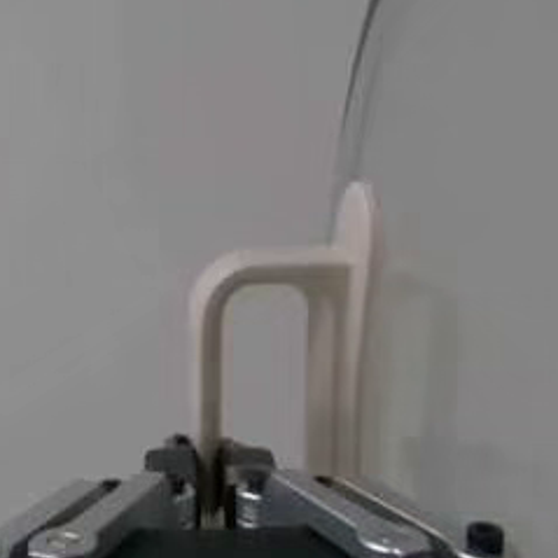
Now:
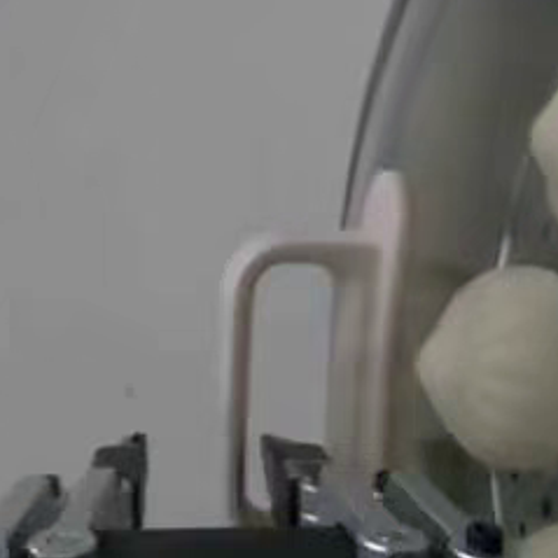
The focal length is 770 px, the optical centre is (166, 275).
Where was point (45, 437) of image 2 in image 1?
[216, 40]
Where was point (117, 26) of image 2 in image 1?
out of view
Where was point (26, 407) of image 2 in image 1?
[200, 5]
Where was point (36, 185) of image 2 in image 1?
out of view
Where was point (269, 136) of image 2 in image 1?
out of view
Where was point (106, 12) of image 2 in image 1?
out of view
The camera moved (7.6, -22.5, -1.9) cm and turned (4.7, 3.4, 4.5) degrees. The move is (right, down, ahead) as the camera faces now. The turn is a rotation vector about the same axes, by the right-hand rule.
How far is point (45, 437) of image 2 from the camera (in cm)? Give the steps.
Same point in image 1: (216, 40)
Lens distortion: small
Without the rotation = (216, 40) rotated by (-4.7, -3.4, -4.5) degrees = (154, 106)
Shift in y = 106 − 437 = -331 px
Pixels from centre = 106 − 275 = -169 px
Depth = (focal length × move down − pixels from centre × move ahead) / shift = (770 × (-22.5) − (-169) × (-1.9)) / (-331) = (-17325 − 321.1) / (-331) = -17646.1 / (-331) = 53.3 cm
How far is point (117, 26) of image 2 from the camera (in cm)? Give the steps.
Same point in image 1: out of view, so can't triangulate
Estimated depth ≈ 51.1 cm
